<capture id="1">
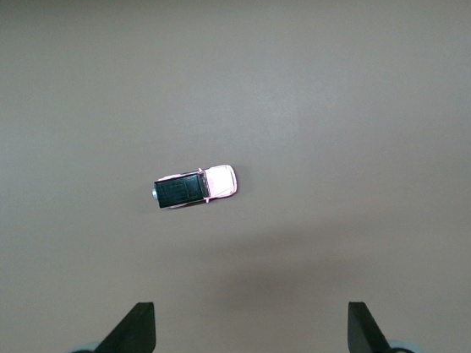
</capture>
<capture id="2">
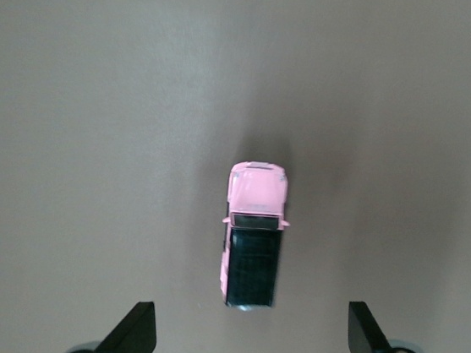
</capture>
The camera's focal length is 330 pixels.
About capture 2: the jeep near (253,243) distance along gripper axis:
10.6cm
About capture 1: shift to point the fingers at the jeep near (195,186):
11.2cm to the left, 2.7cm up
